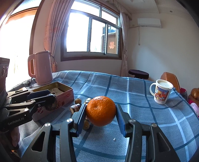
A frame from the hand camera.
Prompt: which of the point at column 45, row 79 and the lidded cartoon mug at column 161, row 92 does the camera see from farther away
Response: The point at column 45, row 79 sits farther back.

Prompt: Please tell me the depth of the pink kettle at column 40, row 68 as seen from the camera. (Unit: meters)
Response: About 0.383 meters from the camera.

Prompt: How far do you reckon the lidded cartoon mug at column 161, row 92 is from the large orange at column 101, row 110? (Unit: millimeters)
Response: Around 311 millimeters, point to point.

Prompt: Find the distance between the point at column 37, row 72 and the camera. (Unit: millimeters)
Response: The point at column 37, row 72 sits about 380 millimeters away.

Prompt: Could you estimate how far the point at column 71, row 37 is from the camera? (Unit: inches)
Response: Estimated at 44.6 inches.

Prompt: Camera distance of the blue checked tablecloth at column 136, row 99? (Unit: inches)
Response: Its depth is about 12.3 inches.

